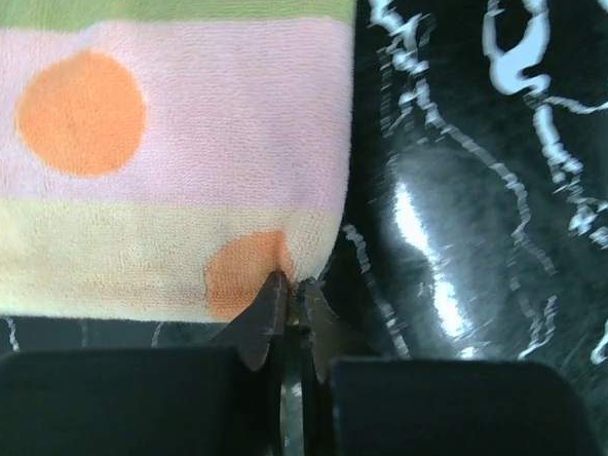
| measured depth of the polka-dot towel near 176,141 | 13.7cm |
| the polka-dot towel near 176,141 / the spot at pixel 463,214 distance | 10.5cm |
| depth to the spot at pixel 382,137 | 14.6cm |
| the spot at pixel 607,127 distance from the spot at pixel 587,82 | 1.7cm |
| lens-to-spot at pixel 607,127 distance | 13.7cm |
| the spot at pixel 355,304 camera range | 15.3cm |
| the spot at pixel 355,304 to the spot at pixel 382,137 dist | 6.3cm |
| the spot at pixel 587,82 distance to camera | 13.6cm |
